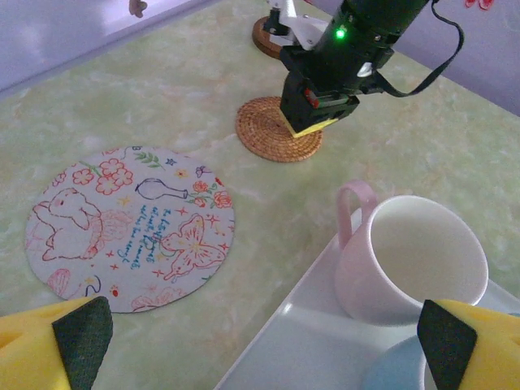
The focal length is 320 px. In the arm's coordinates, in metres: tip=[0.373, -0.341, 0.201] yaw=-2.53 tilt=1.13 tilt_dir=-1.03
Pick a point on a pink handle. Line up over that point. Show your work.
Pink handle: pixel (363, 191)
Where the gripper would land: (231, 366)
Offset right in the image ≈ 0.087 m
Offset up in the image ≈ 0.110 m
Image right, in the arm's axes = (cos(yaw), sin(yaw)) = (cos(-2.53), sin(-2.53)) = (-0.819, -0.574)
Image up, in the arm's axes = (-sin(yaw), cos(yaw)) = (0.574, -0.819)
Move = offset right * image right + offset up * image up = 0.087 * (-0.819, -0.574) + 0.110 * (0.574, -0.819) = (-0.008, -0.140) m
Target = tip + move = (0.373, -0.341) + (-0.008, -0.140) = (0.365, -0.481) m
Distance to move = sqrt((-0.008)^2 + (-0.140)^2) = 0.140 m
Lined up before moving (within 0.02 m)? 0.140 >= 0.02, so no
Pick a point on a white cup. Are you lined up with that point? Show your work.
White cup: pixel (412, 252)
Where the gripper would land: (231, 366)
Offset right in the image ≈ 0.137 m
Offset up in the image ≈ 0.081 m
Image right, in the arm's axes = (cos(yaw), sin(yaw)) = (cos(-2.53), sin(-2.53)) = (-0.819, -0.574)
Image up, in the arm's axes = (-sin(yaw), cos(yaw)) = (0.574, -0.819)
Move = offset right * image right + offset up * image up = 0.137 * (-0.819, -0.574) + 0.081 * (0.574, -0.819) = (-0.066, -0.145) m
Target = tip + move = (0.373, -0.341) + (-0.066, -0.145) = (0.307, -0.486) m
Distance to move = sqrt((-0.066)^2 + (-0.145)^2) = 0.159 m
Lined up (within 0.02 m)? 0.159 >= 0.02, so no
